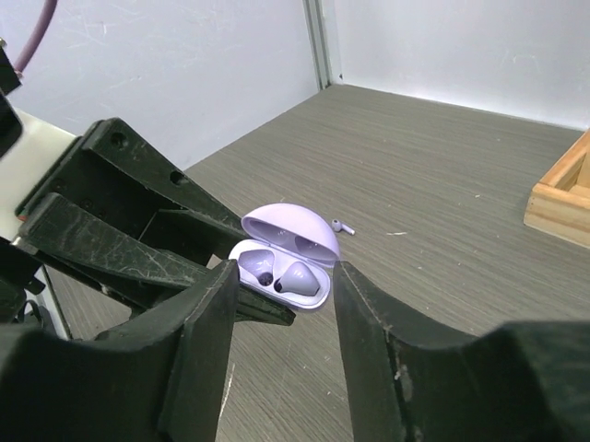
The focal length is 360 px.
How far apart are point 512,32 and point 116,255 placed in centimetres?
64.9

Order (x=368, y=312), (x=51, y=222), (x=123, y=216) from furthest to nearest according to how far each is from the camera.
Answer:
1. (x=123, y=216)
2. (x=51, y=222)
3. (x=368, y=312)

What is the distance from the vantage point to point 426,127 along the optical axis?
0.62 meters

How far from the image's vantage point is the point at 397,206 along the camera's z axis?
19.27 inches

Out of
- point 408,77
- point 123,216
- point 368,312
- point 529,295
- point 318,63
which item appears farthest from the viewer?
point 318,63

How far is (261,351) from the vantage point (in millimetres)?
371

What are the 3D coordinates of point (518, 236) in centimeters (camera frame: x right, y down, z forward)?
(25.9, 1.2, 40.7)

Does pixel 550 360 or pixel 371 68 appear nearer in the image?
pixel 550 360

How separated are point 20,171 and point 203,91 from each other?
24.26 inches

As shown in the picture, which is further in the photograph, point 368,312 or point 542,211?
point 542,211

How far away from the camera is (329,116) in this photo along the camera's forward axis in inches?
28.94

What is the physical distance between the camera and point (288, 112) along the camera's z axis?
795 millimetres

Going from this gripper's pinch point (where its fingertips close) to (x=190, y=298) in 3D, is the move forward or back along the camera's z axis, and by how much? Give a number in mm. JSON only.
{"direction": "back", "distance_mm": 49}

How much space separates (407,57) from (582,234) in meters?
0.48

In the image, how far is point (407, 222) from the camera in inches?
18.19

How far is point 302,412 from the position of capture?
317 millimetres

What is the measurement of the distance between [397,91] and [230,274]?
2.448 feet

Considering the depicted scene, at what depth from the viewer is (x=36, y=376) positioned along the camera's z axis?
0.04m

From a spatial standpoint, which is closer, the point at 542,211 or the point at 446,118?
the point at 542,211

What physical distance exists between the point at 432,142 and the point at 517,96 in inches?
6.52

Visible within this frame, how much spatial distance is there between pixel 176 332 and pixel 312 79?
904 mm

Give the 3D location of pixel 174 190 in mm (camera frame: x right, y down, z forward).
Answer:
(-57, -17, 180)

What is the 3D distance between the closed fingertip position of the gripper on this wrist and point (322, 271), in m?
0.02

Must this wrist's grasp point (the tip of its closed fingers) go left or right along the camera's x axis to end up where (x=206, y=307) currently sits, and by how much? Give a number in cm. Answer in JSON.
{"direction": "left", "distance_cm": 2.1}

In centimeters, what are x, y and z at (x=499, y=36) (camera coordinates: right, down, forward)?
(33.0, -29.9, 56.6)

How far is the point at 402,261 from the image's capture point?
41.8cm

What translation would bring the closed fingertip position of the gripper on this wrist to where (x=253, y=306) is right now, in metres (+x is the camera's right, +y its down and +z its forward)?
(-0.015, 0.020, 0.018)
